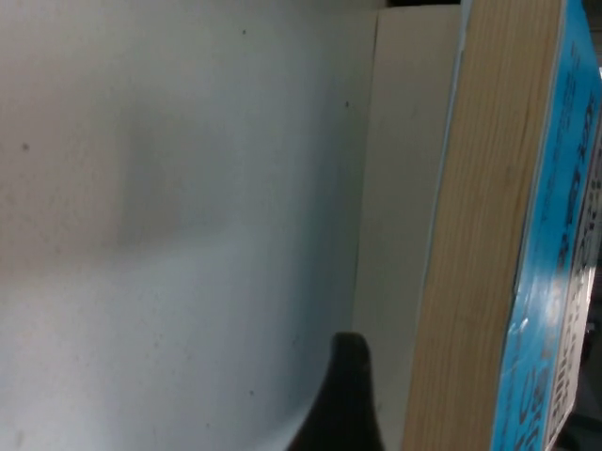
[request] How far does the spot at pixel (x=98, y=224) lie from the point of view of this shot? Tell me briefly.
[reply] The spot at pixel (x=98, y=224) sits 12.4 cm from the camera.
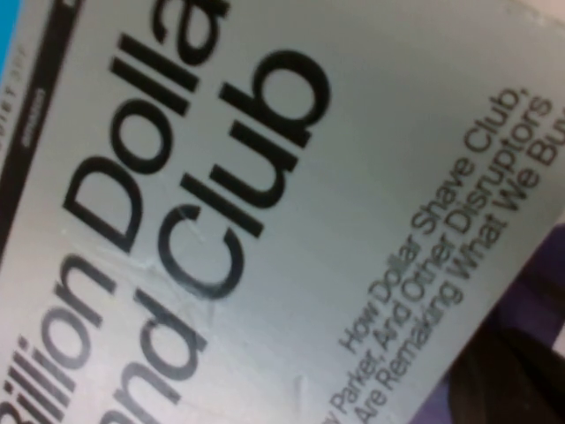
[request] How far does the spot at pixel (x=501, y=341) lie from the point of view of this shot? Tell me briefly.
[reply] The spot at pixel (x=501, y=341) sits 10.6 cm from the camera.
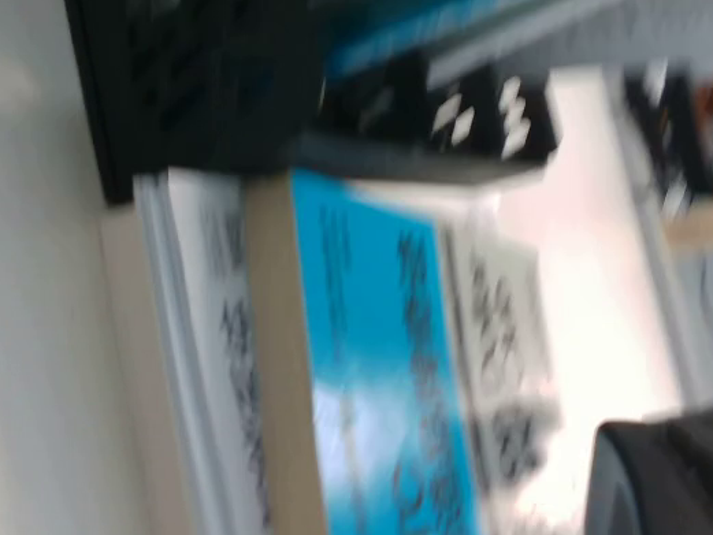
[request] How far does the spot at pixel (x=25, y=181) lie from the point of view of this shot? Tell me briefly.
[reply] The spot at pixel (x=25, y=181) sits 29.2 cm from the camera.
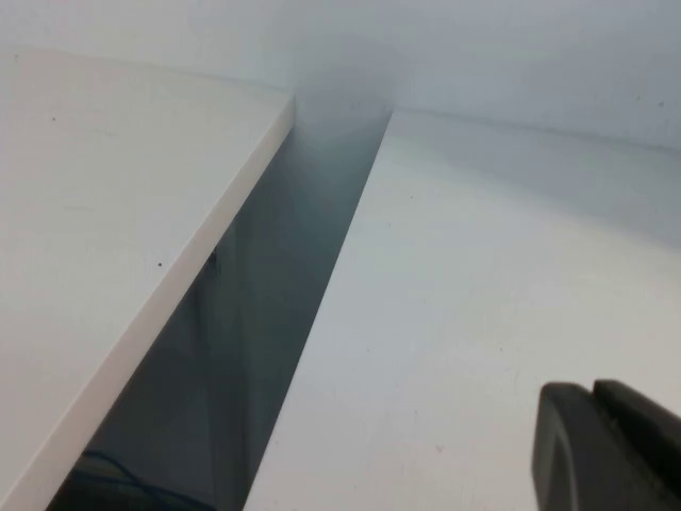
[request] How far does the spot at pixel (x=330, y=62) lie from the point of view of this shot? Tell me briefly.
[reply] The spot at pixel (x=330, y=62) sits 60.5 cm from the camera.
